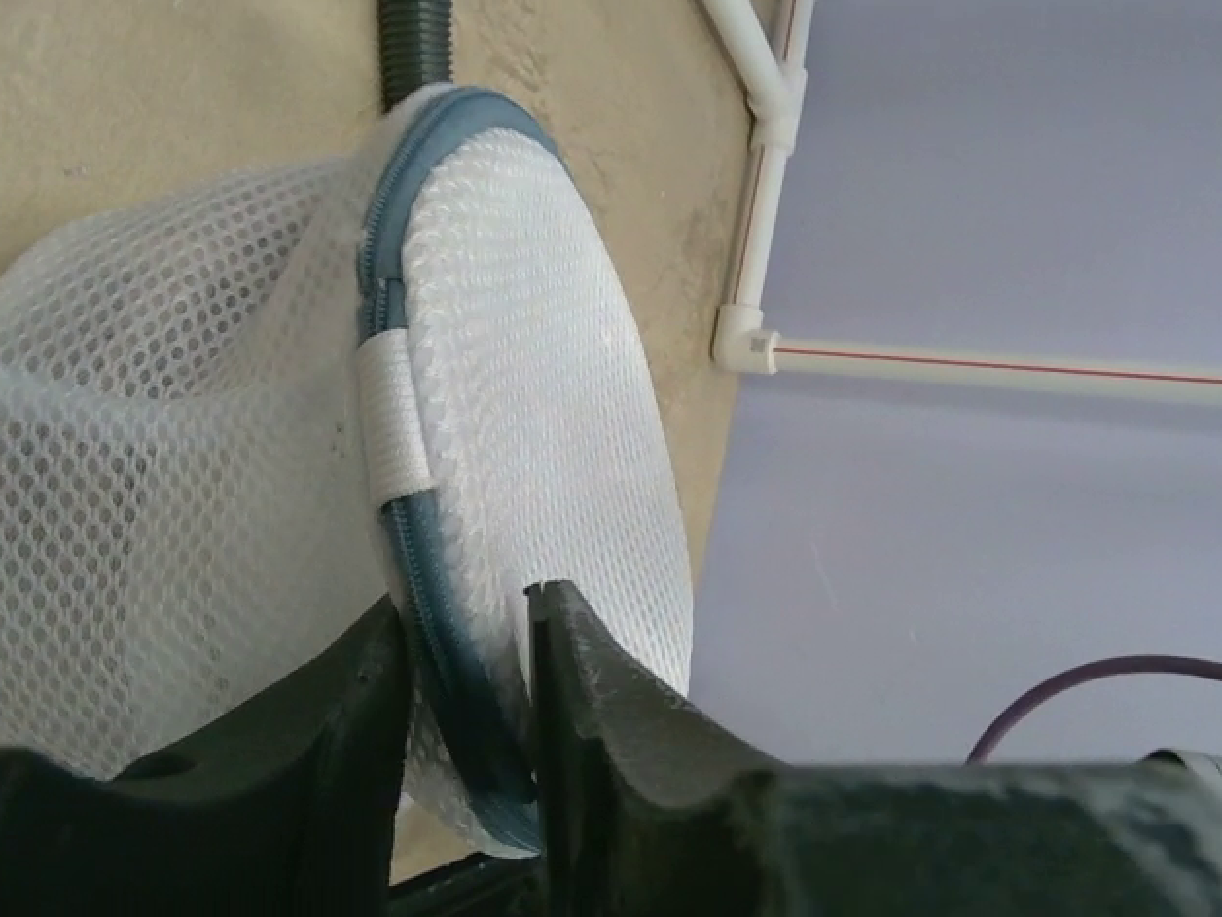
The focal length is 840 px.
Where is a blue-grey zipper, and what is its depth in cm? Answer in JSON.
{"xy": [466, 110], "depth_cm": 15.6}
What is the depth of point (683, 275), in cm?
58.0
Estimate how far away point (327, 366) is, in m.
0.135
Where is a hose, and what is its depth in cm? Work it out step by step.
Position in the image: (409, 39)
Edge pixels: (380, 46), (450, 46)
Size in pixels = 450 - 380 = 70 px
Real size ≈ 2.5 cm
Depth = focal length · real size / size in pixels = 840 · 2.5 / 70 = 30.0 cm
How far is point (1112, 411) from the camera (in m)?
0.622
